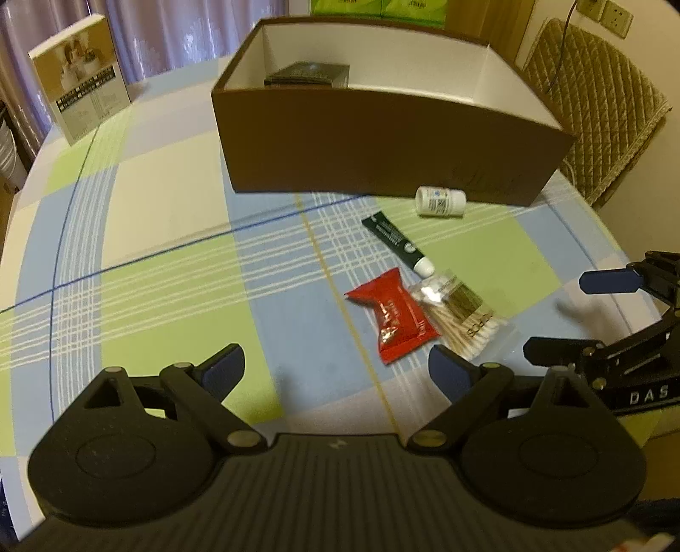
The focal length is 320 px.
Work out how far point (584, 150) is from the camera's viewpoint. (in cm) roughly 60.0 centimeters
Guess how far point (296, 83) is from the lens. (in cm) roughly 30.4 centimeters
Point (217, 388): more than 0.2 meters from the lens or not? no
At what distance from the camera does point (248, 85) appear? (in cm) roughly 30.3 centimeters
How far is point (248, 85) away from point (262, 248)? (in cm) roughly 19.3 centimeters
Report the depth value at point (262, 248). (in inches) roughly 10.9 inches
